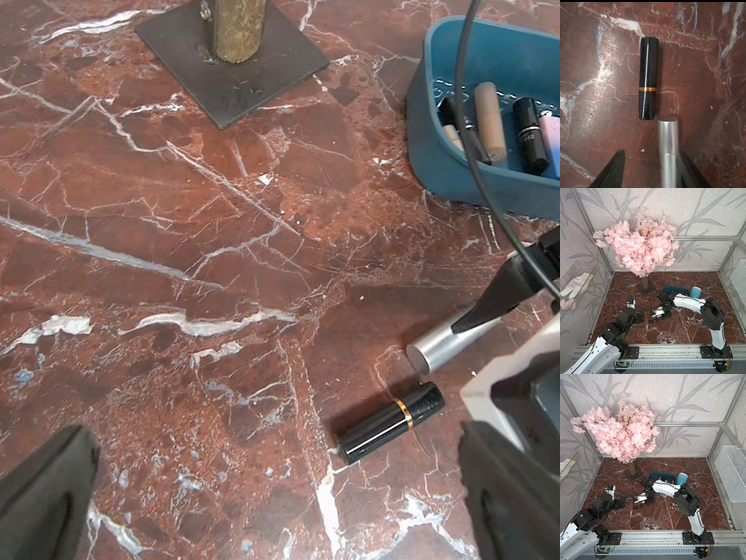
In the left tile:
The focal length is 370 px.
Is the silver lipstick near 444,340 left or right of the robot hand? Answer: Right
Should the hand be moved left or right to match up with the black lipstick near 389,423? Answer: Right
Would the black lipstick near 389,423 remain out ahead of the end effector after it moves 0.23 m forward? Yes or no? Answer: No
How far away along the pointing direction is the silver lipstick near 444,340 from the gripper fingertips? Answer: Around 14 cm
